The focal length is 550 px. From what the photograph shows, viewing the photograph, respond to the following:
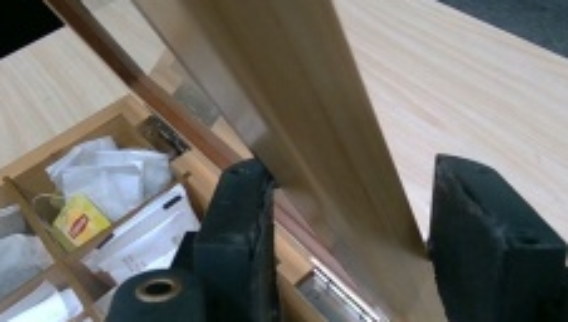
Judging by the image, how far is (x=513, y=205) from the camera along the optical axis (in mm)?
81

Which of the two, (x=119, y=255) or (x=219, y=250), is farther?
(x=119, y=255)

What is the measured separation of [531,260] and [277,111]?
39 mm

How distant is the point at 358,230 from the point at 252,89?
36mm

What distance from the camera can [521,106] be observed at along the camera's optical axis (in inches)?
14.58

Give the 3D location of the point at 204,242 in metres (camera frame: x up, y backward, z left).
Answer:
(-0.011, -0.074, 0.011)

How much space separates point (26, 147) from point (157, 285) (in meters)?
0.388

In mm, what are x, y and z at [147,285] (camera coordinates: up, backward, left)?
(-16, -71, 17)

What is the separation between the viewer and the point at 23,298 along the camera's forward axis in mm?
241

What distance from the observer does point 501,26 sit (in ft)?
4.720

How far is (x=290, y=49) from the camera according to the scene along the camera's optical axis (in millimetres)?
63

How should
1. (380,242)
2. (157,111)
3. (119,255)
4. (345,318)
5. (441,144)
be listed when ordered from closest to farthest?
(380,242)
(345,318)
(119,255)
(157,111)
(441,144)

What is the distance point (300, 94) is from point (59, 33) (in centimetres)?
50.8

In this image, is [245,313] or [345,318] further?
[345,318]

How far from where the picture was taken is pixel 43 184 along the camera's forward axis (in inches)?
11.69

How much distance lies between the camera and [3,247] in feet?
0.880

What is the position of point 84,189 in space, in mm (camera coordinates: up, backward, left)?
(-15, -281, 101)

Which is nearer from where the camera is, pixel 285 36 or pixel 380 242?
pixel 285 36

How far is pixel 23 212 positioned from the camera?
27.4 cm

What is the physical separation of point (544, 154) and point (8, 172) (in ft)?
1.026

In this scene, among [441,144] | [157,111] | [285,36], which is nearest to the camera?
[285,36]

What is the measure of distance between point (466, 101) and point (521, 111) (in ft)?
0.123

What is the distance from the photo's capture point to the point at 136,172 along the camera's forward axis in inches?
10.99
